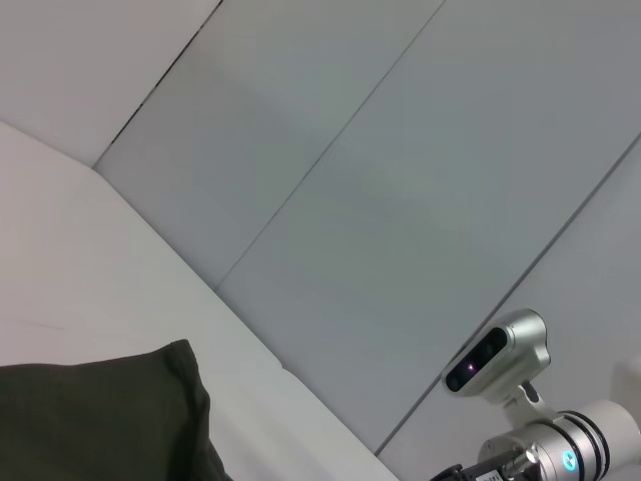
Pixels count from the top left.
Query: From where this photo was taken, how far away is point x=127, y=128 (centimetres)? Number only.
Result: 118.4
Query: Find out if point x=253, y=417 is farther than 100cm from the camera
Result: No
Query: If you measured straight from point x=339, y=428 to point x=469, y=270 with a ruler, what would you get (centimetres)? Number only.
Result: 29.4
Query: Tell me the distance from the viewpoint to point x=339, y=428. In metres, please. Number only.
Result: 0.860
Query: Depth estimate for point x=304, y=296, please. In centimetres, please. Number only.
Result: 97.7
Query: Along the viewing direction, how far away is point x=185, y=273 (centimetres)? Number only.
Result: 101.2
